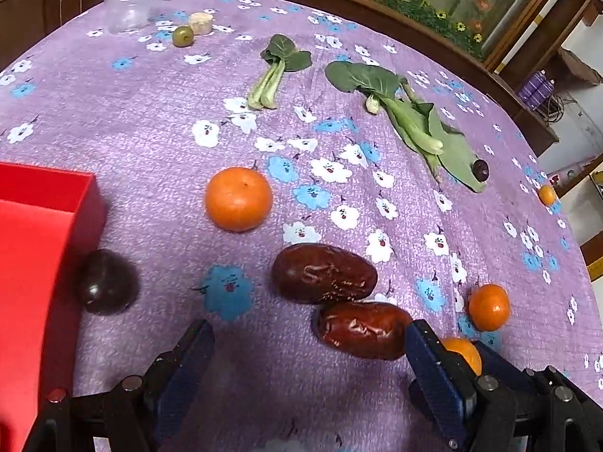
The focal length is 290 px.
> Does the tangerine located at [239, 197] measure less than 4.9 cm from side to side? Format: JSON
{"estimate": true}
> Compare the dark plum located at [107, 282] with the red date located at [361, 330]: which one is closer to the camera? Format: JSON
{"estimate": "dark plum"}
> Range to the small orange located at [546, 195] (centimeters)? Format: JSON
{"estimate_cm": 34.5}
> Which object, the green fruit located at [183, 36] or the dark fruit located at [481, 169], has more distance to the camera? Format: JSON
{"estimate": "dark fruit"}
